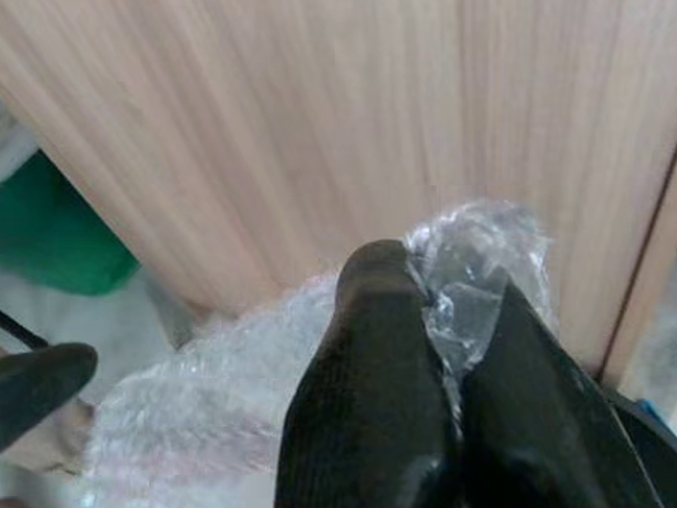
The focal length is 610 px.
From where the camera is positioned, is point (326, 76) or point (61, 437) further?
point (61, 437)

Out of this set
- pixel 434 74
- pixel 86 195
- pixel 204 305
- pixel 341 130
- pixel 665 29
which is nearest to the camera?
pixel 665 29

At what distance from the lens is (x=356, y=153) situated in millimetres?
391

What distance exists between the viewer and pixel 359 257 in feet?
0.277

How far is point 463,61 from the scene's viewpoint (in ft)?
0.949

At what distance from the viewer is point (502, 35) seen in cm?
26.8

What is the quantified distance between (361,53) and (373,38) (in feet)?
0.044

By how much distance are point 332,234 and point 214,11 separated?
0.222 m

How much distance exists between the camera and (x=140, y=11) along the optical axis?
35.5cm

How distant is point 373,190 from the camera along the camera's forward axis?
42.3 cm

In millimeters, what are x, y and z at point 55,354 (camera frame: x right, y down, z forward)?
(-99, 35, 214)

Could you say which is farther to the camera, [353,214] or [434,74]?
[353,214]

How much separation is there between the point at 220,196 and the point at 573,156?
1.027ft

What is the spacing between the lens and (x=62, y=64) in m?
0.442

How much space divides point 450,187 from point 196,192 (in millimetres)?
257

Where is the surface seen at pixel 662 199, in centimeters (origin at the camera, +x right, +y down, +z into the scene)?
(16.8, -2.8, 31.4)

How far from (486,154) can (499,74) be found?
0.201 feet

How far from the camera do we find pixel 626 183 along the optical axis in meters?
0.315

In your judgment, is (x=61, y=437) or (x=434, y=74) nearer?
(x=434, y=74)

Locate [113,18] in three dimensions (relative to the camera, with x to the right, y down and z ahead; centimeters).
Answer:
(-13.7, -14.3, 37.1)

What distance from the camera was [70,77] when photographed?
1.496ft

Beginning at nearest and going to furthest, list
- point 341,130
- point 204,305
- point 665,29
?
point 665,29 → point 341,130 → point 204,305

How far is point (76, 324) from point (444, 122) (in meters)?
0.790
